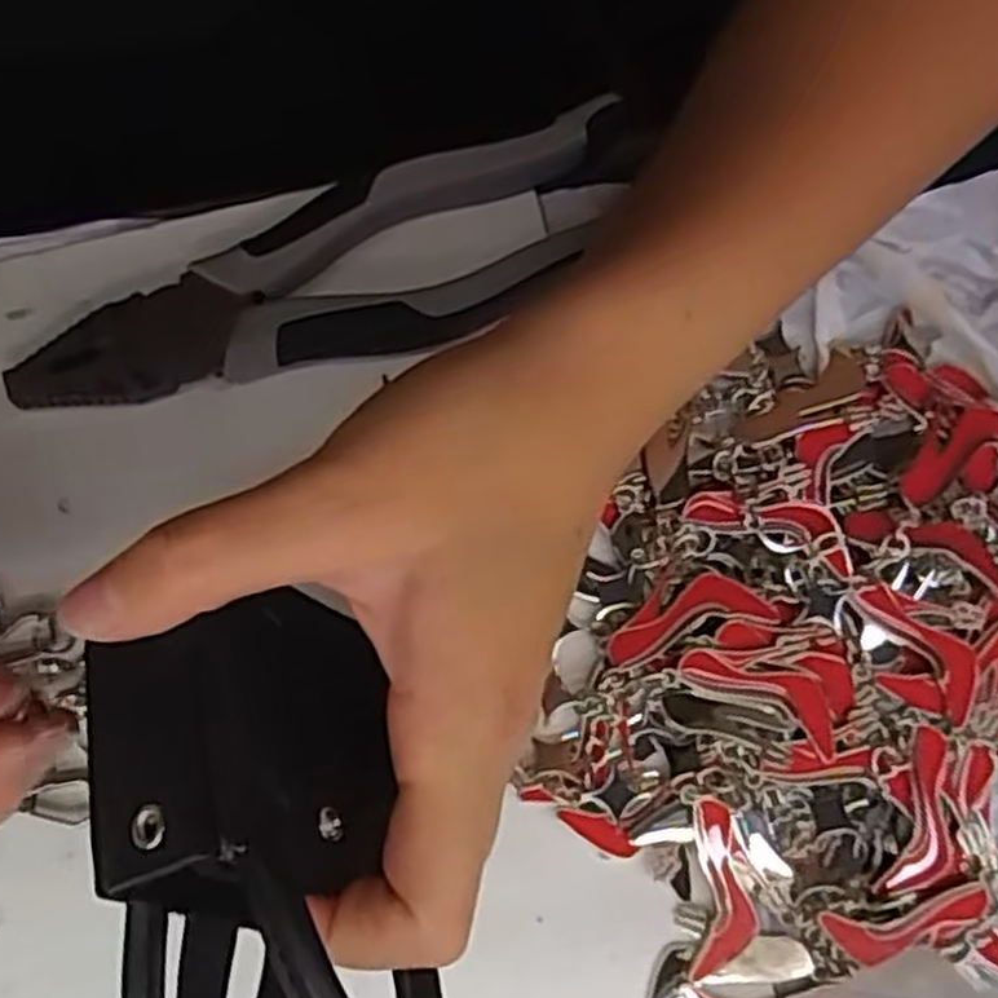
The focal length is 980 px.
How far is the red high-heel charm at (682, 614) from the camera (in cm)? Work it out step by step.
Edges: (606, 645), (780, 620)
True span ~ 4.9 cm
Span in the image = sqrt((780 - 606)**2 + (645 - 620)**2) = 176 px
Depth = focal length * true span / span in the image = 980 * 4.9 / 176 = 27.3 cm
